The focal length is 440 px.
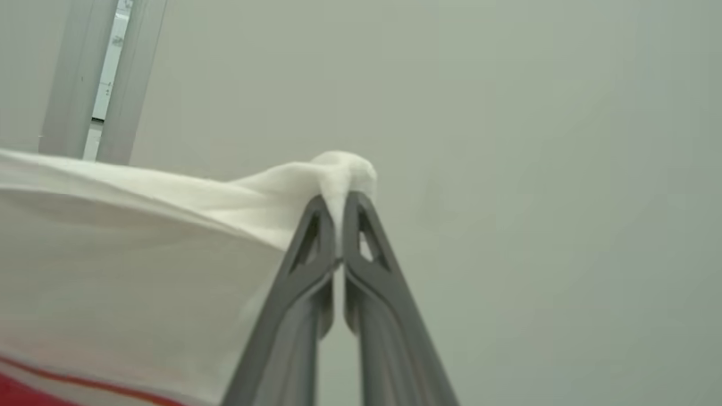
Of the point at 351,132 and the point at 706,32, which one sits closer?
the point at 351,132

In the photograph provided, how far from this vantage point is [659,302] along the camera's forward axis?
0.653 m

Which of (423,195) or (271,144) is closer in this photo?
(271,144)

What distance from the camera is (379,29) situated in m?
0.520

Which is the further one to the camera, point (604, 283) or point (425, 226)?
point (604, 283)

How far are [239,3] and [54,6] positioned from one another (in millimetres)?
196

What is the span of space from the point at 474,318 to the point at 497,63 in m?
0.322

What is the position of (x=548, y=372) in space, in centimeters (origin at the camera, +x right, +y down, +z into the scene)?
(24.2, 22.0, 60.9)

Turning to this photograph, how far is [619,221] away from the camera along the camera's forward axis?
0.626 meters

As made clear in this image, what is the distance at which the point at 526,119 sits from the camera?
22.79 inches

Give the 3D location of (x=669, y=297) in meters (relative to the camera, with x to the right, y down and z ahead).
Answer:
(0.432, 0.131, 0.657)

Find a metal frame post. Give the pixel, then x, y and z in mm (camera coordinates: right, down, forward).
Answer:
(110, 3), at (-271, -216, 439)

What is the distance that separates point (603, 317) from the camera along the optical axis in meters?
0.629

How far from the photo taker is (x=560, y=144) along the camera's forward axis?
23.42 inches

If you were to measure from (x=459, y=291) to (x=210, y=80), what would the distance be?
0.390 metres

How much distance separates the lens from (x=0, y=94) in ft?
1.360

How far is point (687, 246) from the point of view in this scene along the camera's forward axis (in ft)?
2.162

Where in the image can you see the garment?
(20, 252)

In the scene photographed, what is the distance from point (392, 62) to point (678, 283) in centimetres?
51.5
